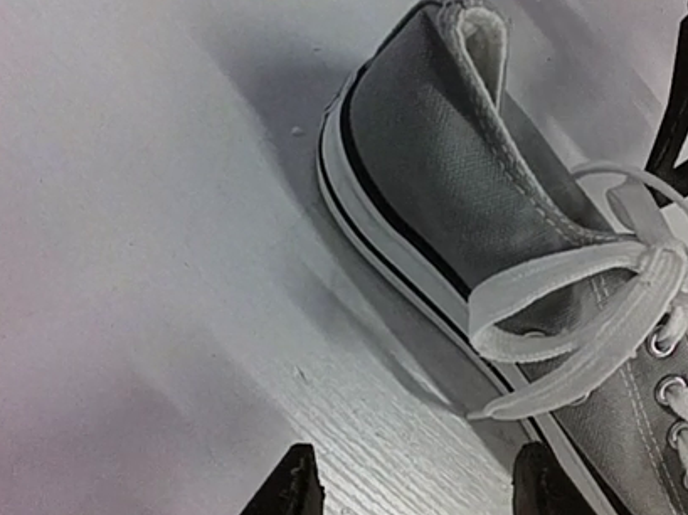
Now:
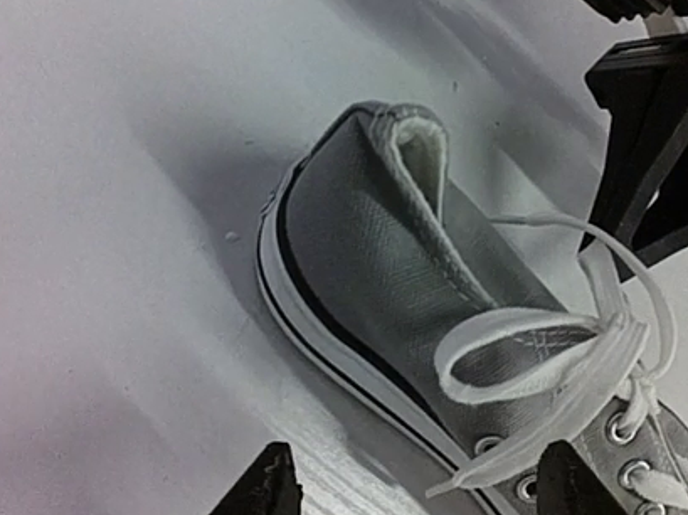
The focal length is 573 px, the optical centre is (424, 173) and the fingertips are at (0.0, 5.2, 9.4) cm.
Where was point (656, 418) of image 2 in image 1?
out of view
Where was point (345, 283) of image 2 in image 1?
[405, 168]
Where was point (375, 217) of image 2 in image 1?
[438, 104]
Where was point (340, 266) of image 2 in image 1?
[401, 150]
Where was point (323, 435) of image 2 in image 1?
[371, 344]
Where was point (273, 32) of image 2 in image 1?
out of view
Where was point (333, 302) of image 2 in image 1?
[392, 189]
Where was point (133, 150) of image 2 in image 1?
[202, 50]
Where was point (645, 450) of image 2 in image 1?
[682, 366]
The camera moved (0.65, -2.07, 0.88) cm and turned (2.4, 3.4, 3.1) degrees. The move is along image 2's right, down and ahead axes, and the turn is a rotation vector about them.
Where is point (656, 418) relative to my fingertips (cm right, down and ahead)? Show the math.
In image 1: out of view, so can't triangulate
Depth by eye ≈ 15.2 cm
Right of the camera ≈ 7.0 cm
Down from the camera ≈ 7.4 cm
From the fingertips = (right, down, depth) − fingertips = (7.0, 7.4, 15.2) − (0.0, 5.2, 9.4) = (7.0, 2.2, 5.8) cm
Between the fingers? no
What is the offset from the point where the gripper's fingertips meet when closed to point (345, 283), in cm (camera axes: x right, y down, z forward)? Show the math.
In image 1: (405, 168)
Lens distortion: small
Without the rotation = (405, 168) rotated by (-2.4, -3.4, -3.1) degrees = (371, 194)
Shift in y = 194 − 283 = -89 px
Pixels from centre = 194 − 173 = 21 px
Depth = (focal length × move down − pixels from centre × move ahead) ÷ shift = (573 × (-2.07) − 21 × 0.88) ÷ (-89) = (-1186.11 − 18.48) ÷ (-89) = -1204.59 ÷ (-89) = 13.5 cm
Right of the camera = (x − centre x) × depth ÷ focal length = (345 − 424) × 13.5 ÷ 573 = -1.9 cm
Down from the camera = (y − centre y) × depth ÷ focal length = (283 − 173) × 13.5 ÷ 573 = 2.6 cm
From the fingertips = (right, down, depth) − fingertips = (-1.9, 2.6, 13.5) − (0.0, 5.2, 9.4) = (-1.9, -2.6, 4.1) cm
Between the fingers? no
